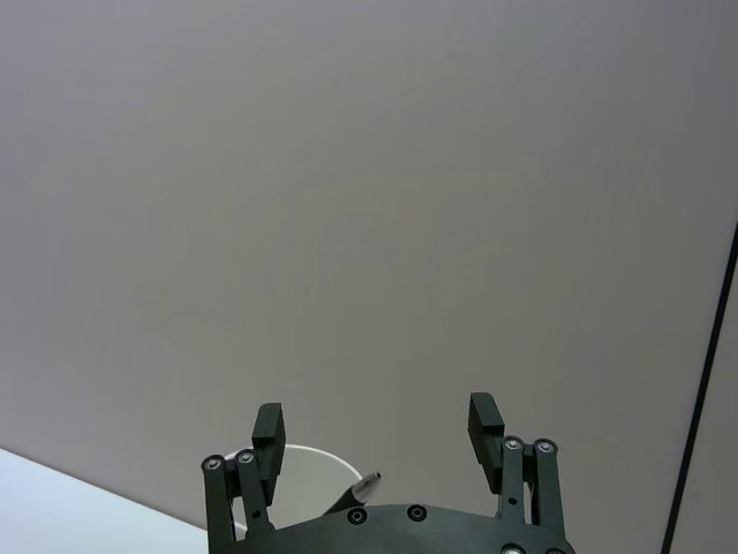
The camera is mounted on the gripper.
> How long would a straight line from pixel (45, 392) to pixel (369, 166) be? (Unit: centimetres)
36.6 centimetres
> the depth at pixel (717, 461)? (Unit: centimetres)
25.6 centimetres
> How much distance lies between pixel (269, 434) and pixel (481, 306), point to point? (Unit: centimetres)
18.2 centimetres
